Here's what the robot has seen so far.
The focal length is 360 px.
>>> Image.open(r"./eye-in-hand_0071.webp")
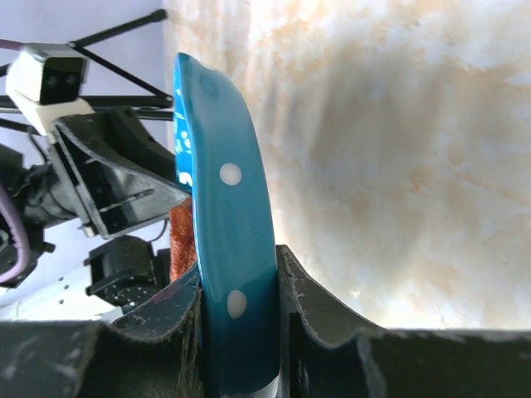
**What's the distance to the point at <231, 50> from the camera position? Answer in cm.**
36.5cm.

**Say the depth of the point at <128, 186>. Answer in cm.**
27.5cm.

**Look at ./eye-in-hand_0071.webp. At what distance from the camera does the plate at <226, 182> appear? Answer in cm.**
11.1cm.

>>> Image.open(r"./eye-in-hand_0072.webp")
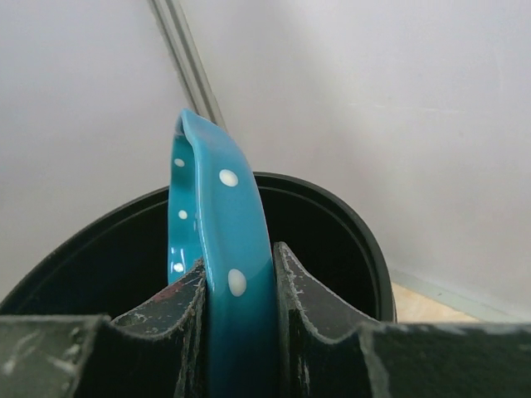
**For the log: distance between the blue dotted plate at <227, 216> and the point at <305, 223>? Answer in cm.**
13.9cm.

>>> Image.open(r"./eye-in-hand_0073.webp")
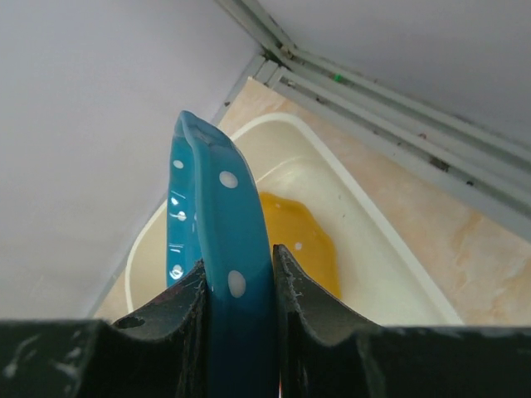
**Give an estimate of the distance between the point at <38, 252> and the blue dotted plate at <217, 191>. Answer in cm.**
48.8cm.

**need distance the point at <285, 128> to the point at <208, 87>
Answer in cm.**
21.9cm.

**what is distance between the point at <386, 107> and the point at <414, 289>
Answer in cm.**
19.2cm.

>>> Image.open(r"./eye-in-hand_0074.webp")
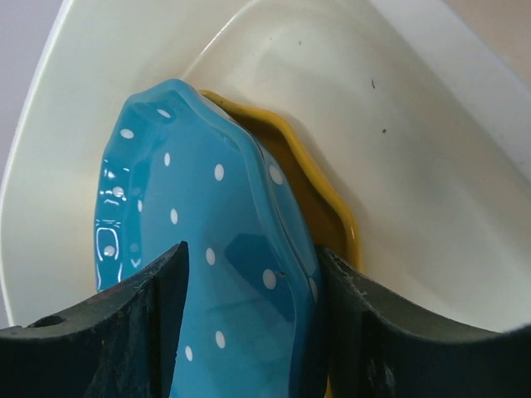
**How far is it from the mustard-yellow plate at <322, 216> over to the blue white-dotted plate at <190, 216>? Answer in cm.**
6.3cm.

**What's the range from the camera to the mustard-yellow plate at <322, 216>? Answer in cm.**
15.6cm.

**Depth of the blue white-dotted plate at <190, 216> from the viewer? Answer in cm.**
17.2cm.

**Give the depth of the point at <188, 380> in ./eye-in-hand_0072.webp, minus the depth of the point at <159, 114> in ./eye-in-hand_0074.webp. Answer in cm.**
-11.2cm.

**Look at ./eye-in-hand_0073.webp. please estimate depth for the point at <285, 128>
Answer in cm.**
34.0cm.

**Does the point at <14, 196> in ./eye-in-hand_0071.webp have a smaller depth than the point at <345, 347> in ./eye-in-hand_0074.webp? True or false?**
False.

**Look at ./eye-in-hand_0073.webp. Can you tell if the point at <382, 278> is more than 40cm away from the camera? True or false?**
False.

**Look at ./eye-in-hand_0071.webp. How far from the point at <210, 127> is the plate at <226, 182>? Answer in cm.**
2.0cm.

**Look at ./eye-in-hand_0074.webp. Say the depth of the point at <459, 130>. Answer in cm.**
12.9cm.

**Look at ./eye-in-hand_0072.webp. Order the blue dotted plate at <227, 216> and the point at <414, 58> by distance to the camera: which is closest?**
The blue dotted plate at <227, 216>.

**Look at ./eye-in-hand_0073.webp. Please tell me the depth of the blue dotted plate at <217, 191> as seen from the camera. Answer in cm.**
11.9cm.

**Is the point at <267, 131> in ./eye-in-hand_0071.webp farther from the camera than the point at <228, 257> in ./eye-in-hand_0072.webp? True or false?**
True.

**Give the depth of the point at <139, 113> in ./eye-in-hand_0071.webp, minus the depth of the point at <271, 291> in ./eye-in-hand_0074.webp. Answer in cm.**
32.8cm.

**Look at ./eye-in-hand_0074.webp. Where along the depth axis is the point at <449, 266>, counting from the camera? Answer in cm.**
13.4cm.

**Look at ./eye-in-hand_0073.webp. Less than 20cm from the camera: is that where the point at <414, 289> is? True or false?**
False.

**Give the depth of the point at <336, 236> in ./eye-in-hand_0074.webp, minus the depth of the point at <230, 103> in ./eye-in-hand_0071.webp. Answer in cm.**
3.0cm.

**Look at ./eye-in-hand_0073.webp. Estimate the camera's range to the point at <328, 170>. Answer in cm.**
37.0cm.

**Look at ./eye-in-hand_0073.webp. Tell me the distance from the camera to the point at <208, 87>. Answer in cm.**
51.2cm.

